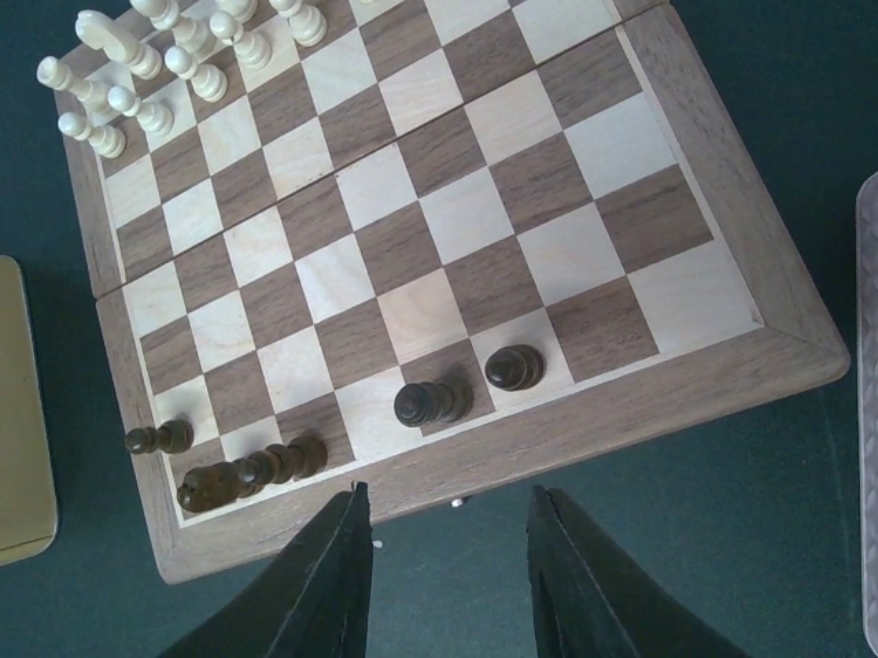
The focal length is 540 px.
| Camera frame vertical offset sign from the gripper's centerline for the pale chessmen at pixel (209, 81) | Up |
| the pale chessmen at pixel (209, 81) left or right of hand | Left |
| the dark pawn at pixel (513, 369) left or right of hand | Right |
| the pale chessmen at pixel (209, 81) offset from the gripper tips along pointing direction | 7.8 inches |
